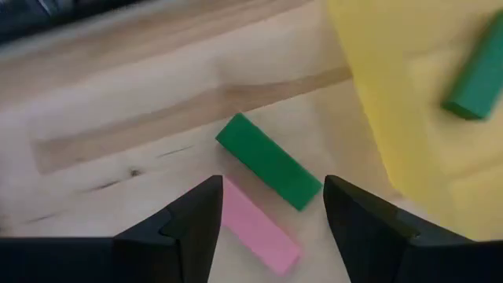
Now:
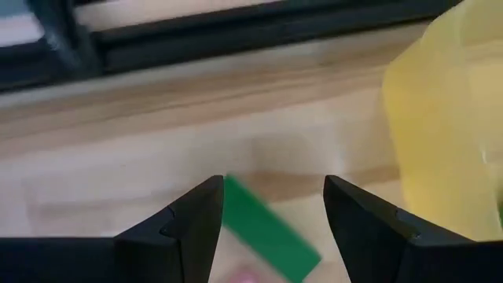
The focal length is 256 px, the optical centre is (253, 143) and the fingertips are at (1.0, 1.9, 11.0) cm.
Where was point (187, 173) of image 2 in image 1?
[166, 95]
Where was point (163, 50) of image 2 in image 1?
out of view
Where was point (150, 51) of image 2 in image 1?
out of view
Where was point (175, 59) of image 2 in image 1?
out of view
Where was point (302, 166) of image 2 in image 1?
[265, 76]
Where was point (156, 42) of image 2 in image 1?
out of view
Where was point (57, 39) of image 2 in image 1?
out of view
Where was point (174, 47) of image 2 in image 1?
out of view
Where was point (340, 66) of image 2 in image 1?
out of view
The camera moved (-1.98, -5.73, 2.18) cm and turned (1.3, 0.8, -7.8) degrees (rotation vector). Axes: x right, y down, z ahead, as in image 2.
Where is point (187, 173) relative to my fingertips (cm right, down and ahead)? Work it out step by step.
Match in image 1: (166, 95)
Lens distortion: small
With the camera's turn undone = (166, 95) rotated by (-1.3, -0.8, 7.8) degrees = (169, 89)
Disparity in y = 89 - 173 = -84 px
Pixels from centre = 89 - 143 = -54 px
Depth = (focal length * move down - pixels from centre * move ahead) / disparity = (256 * (-5.73) - (-54) * 2.18) / (-84) = (-1466.88 - (-117.72)) / (-84) = -1349.16 / (-84) = 16.1 cm
Right of the camera = (x - centre x) * depth / focal length = (187 - 253) * 16.1 / 256 = -4.2 cm
Down from the camera = (y - centre y) * depth / focal length = (173 - 143) * 16.1 / 256 = 1.9 cm
Offset = (right, down, depth) - fingertips = (-4.2, 1.9, 16.1) - (1.0, 1.9, 11.0) = (-5.2, 0.0, 5.1) cm
Between the fingers? no
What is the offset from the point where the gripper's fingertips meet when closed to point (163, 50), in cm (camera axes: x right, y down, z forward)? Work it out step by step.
Match in image 1: out of view, so can't triangulate
Depth by eye ~ 15.6 cm
Right of the camera = (x - centre x) * depth / focal length = (163 - 253) * 15.6 / 256 = -5.5 cm
Down from the camera = (y - centre y) * depth / focal length = (50 - 143) * 15.6 / 256 = -5.7 cm
Offset = (right, down, depth) - fingertips = (-5.5, -5.7, 15.6) - (1.0, 1.9, 11.0) = (-6.5, -7.6, 4.6) cm
Between the fingers? no
